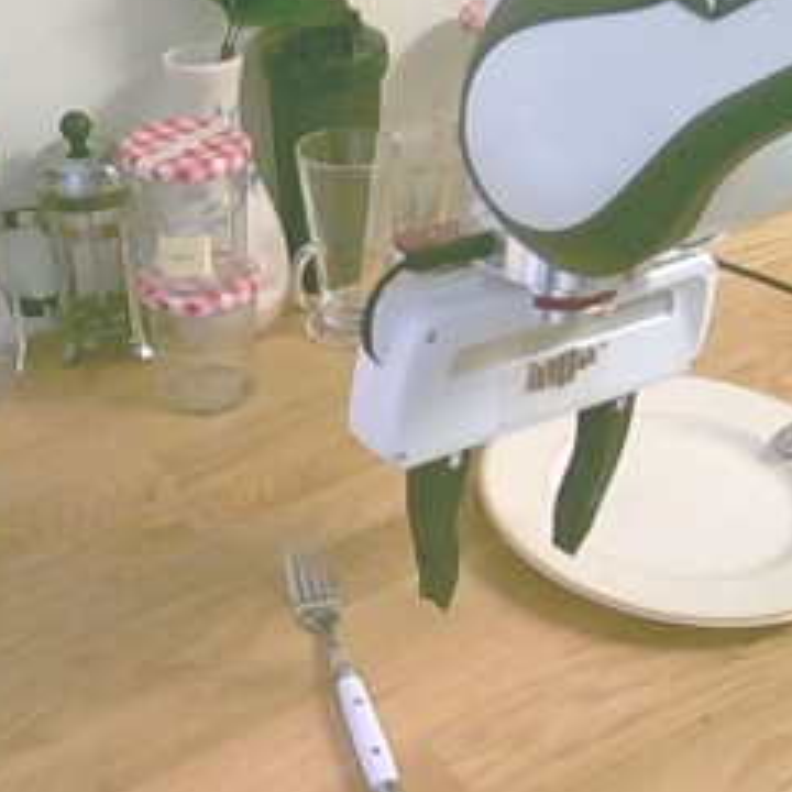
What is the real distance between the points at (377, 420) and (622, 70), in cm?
21.2
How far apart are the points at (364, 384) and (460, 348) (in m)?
0.044
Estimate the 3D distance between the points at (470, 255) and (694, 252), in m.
0.114
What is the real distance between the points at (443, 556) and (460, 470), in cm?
4.9
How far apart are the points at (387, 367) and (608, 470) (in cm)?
17.6
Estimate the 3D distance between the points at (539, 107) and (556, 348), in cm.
20.2
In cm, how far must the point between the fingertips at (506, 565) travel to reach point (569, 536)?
4.1
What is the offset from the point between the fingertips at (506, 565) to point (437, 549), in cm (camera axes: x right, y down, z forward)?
-4.0, -1.1, -4.4
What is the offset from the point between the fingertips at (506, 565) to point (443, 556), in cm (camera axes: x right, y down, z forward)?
-3.7, -0.8, -4.8
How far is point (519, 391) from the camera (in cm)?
58.8
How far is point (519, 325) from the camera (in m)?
0.571
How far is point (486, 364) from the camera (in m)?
0.568
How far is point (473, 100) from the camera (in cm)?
42.3
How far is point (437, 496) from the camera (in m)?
0.608
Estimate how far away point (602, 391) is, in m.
0.621
